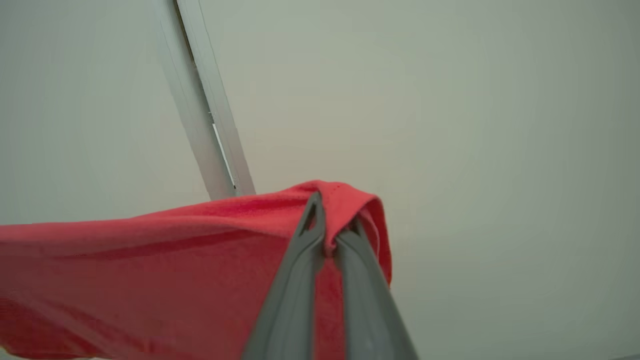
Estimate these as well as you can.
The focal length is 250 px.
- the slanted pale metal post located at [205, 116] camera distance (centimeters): 37.0
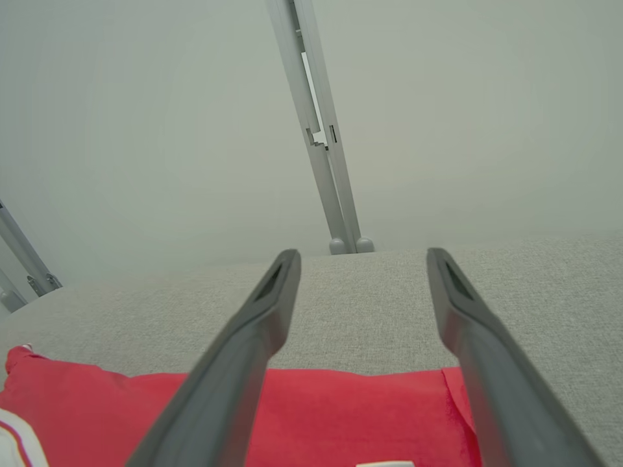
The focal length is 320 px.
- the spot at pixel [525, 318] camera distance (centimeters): 25.6
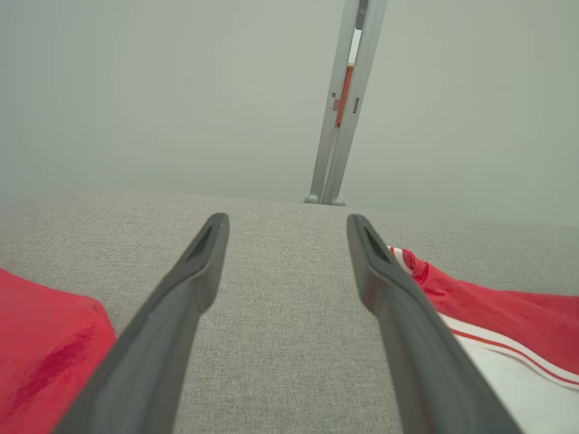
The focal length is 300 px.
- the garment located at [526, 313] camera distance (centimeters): 27.5
